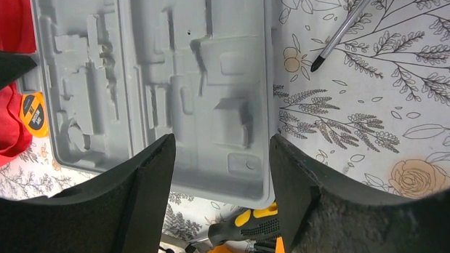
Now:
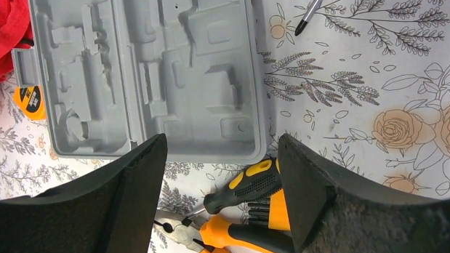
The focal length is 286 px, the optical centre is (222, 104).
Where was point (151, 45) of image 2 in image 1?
[159, 67]
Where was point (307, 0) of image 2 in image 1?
[326, 33]
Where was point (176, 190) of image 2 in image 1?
[180, 214]
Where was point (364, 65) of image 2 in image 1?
[385, 109]
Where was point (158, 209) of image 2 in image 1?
[162, 230]
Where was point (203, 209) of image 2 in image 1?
[207, 239]
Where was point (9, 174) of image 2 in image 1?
[12, 179]
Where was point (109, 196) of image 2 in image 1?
on the gripper
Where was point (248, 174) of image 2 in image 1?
[255, 215]
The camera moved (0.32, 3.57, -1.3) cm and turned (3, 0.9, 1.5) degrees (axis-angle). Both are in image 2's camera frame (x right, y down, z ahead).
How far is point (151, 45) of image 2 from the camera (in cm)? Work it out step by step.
Same point in image 1: (159, 67)
Lens distortion: small
Corrected for the turn = (159, 67) rotated by (-3, -0.9, -1.5) degrees = (154, 84)
Parallax in y = 84 − 45 = 39 px
Pixels from centre = 84 − 104 = -20 px
Depth = (focal length × move down − pixels from centre × move ahead) ÷ parallax = (286 × 3.57 − (-20) × (-1.3)) ÷ 39 = (1021.02 − 26) ÷ 39 = 995.02 ÷ 39 = 25.5 cm
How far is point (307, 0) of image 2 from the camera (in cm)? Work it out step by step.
Same point in image 1: (326, 33)
Lens distortion: small
Corrected for the turn = (326, 33) rotated by (-3, -0.9, -1.5) degrees = (318, 46)
Parallax in y = 46 − 0 = 46 px
Pixels from centre = 46 − 104 = -58 px
Depth = (focal length × move down − pixels from centre × move ahead) ÷ parallax = (286 × 3.57 − (-58) × (-1.3)) ÷ 46 = (1021.02 − 75.4) ÷ 46 = 945.62 ÷ 46 = 20.6 cm
